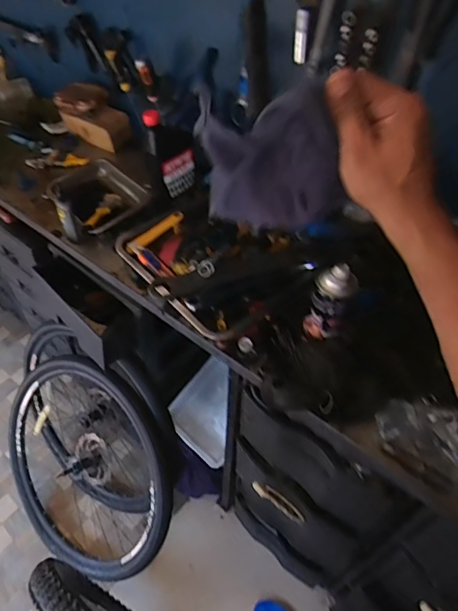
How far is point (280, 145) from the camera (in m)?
0.376
